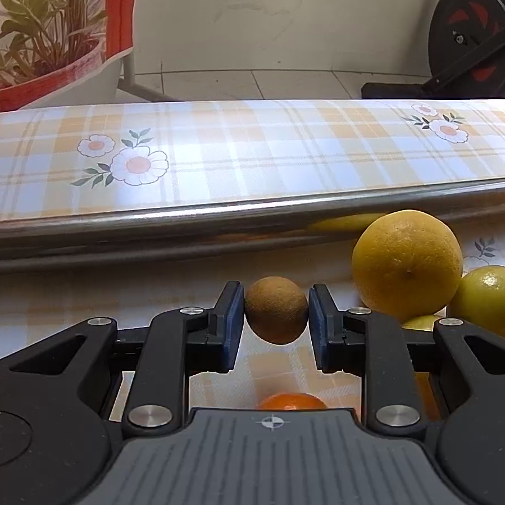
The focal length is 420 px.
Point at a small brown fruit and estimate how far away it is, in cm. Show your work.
Pixel: (276, 310)
Opposite edges: (276, 276), (276, 344)
Apparent size = 344 - 276 = 68 px
Physical size: about 2.4 cm
Distance = focal length * physical size / apparent size = 420 * 2.4 / 68 = 14.8 cm
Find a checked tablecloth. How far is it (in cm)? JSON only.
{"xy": [1, 319], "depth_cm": 17.0}
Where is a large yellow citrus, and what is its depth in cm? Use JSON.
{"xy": [406, 263], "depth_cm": 17.6}
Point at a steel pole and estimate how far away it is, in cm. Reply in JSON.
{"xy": [57, 232], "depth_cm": 18.5}
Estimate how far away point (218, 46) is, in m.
1.279
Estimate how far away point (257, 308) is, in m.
0.139
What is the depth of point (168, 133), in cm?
29.9
